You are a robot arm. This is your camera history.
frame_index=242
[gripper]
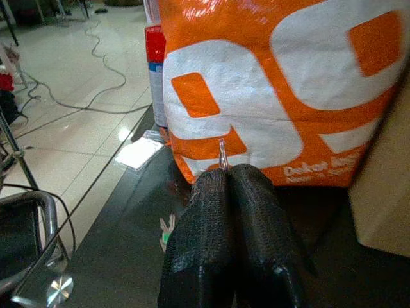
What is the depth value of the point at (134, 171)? Around 0.426 m.
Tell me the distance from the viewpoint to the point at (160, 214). Around 0.359 m.
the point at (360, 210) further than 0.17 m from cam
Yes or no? Yes.
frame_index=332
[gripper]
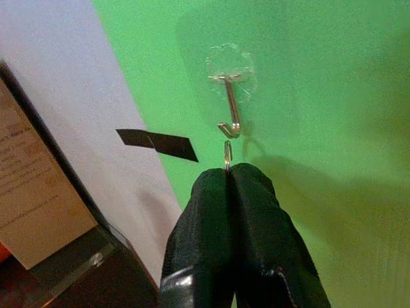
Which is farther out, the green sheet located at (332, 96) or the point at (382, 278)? The point at (382, 278).
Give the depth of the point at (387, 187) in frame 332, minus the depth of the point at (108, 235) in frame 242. -0.261 m.
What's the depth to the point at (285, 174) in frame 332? Around 0.103 m.
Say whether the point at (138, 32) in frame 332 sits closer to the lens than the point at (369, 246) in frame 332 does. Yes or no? No.
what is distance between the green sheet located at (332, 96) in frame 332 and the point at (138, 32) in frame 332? Around 0.095 m.
